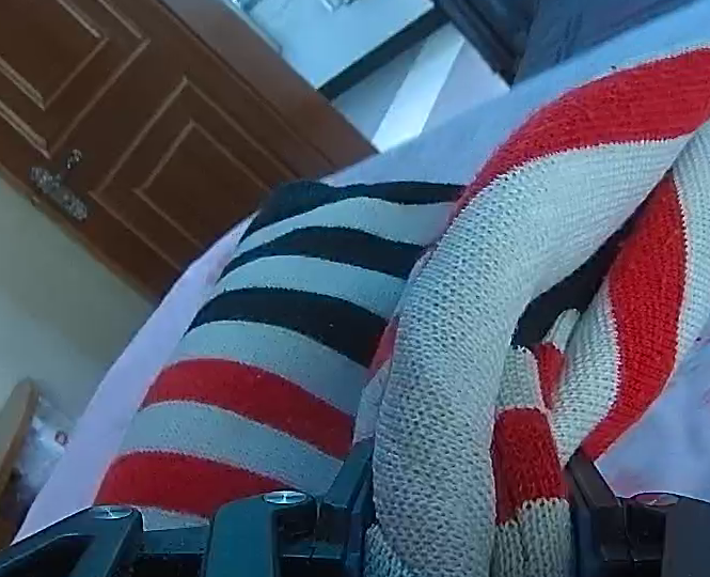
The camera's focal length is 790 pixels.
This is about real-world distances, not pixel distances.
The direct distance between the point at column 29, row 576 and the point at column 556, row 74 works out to 47 centimeters.
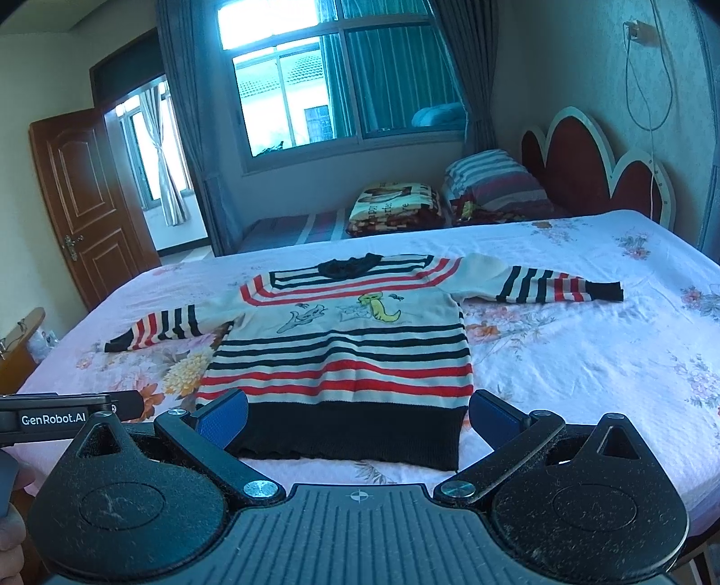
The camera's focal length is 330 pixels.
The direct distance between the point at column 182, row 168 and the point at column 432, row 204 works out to 352 centimeters.
